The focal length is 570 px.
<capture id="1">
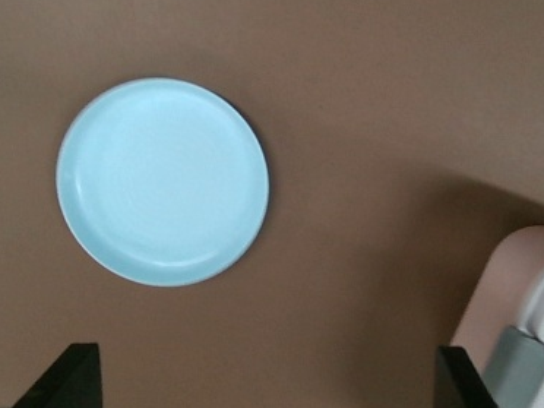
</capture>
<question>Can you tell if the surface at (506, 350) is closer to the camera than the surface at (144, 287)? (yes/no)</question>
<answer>Yes.</answer>
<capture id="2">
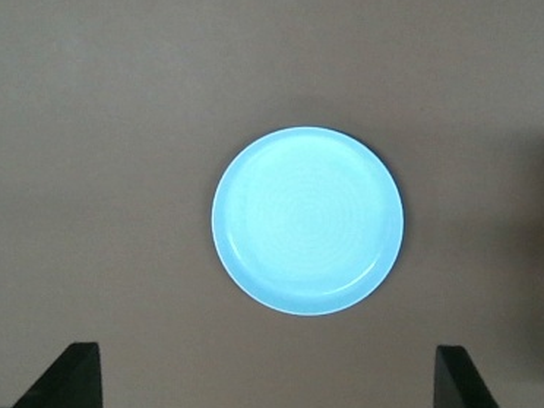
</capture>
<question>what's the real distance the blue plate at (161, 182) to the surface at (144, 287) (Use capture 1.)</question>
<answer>0.105 metres.</answer>
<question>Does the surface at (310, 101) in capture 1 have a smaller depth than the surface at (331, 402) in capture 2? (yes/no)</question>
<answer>Yes.</answer>
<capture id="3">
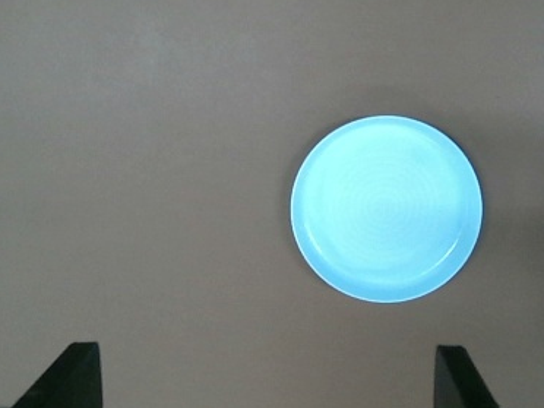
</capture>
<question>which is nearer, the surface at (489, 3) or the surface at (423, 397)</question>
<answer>The surface at (489, 3).</answer>
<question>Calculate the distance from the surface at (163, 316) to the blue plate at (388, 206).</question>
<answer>0.268 metres.</answer>
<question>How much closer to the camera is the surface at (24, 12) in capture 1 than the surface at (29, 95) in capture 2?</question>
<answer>0.089 metres.</answer>
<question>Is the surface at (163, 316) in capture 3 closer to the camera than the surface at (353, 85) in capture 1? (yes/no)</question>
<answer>No.</answer>
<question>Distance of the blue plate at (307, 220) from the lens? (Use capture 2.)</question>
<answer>0.565 metres.</answer>
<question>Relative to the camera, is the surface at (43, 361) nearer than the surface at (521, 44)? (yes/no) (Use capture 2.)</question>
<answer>No.</answer>
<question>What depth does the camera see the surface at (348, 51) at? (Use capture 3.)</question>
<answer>0.547 metres.</answer>
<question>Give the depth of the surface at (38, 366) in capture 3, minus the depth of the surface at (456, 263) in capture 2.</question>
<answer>0.099 metres.</answer>
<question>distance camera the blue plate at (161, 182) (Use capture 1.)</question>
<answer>0.519 metres.</answer>
